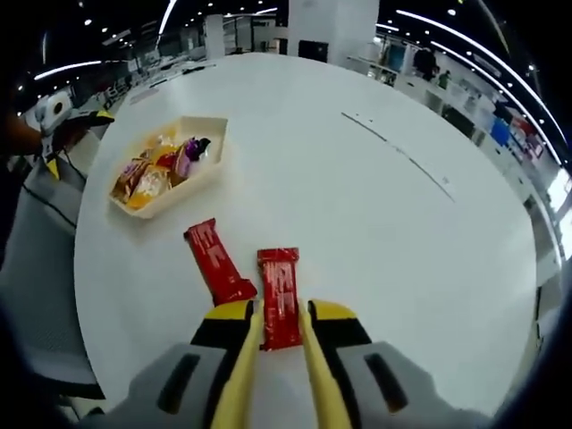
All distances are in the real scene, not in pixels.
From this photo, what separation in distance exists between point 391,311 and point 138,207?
29.7 cm

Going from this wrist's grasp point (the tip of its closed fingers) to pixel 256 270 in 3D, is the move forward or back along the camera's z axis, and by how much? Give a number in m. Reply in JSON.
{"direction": "forward", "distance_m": 0.034}

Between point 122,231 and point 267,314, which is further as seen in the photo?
point 122,231

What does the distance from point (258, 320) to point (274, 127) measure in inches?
11.84

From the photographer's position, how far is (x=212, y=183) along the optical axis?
0.724 ft

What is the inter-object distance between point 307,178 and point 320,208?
1.90 inches

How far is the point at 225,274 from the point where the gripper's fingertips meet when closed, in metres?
0.062

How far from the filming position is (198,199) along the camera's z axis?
8.11 inches

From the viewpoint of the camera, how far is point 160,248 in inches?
6.65

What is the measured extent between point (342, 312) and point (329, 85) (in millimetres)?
649

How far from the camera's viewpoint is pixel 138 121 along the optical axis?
37.4 centimetres

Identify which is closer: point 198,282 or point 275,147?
point 198,282

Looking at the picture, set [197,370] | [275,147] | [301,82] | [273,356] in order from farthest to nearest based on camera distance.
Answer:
1. [301,82]
2. [275,147]
3. [273,356]
4. [197,370]

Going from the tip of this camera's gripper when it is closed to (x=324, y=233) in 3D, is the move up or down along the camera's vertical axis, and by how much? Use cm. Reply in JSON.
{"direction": "up", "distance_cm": 4.1}

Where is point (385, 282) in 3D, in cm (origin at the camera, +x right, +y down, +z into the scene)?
(9.9, 6.1, 15.4)

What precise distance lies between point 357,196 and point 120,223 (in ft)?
1.026

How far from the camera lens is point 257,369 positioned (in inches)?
4.44

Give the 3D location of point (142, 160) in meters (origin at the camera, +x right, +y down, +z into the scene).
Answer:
(-0.213, -0.090, 0.218)

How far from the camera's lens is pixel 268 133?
0.286 meters

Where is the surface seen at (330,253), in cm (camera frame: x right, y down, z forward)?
(4.5, 3.2, 17.2)

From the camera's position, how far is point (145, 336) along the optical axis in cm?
11.6

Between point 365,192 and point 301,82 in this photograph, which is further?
point 301,82

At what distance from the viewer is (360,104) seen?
1.322 ft

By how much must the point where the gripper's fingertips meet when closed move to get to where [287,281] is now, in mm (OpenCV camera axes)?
(-7, -5, 19)

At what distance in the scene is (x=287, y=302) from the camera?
130 mm

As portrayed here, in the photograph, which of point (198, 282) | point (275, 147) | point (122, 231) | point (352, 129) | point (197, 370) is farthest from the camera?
point (352, 129)

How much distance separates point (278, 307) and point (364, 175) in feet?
0.658
